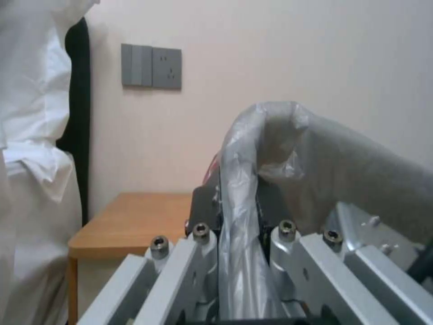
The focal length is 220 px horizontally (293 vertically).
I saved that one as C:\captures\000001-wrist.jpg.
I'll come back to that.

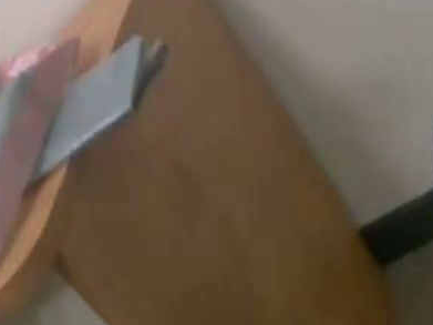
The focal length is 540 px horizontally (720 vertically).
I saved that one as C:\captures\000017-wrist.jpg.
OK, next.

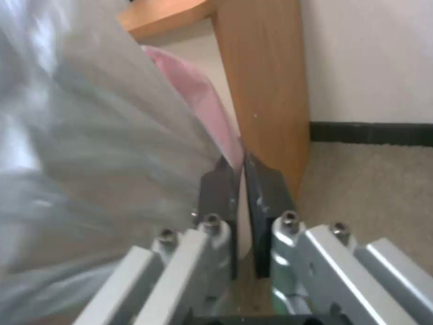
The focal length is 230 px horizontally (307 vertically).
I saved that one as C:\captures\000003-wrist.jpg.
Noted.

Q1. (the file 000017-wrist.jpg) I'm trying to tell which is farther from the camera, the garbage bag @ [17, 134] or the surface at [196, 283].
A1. The surface at [196, 283].

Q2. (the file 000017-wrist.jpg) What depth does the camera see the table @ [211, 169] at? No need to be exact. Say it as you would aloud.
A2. Forty-six centimetres.

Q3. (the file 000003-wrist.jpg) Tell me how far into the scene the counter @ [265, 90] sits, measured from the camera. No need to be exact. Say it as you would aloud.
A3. Forty-one centimetres.

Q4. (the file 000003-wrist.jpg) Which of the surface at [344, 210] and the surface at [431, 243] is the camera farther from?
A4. The surface at [344, 210].

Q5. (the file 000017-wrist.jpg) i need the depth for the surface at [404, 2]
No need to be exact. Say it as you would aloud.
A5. Fifty-six centimetres.

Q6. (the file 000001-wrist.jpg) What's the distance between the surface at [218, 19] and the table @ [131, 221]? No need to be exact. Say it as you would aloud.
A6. Forty-five centimetres.

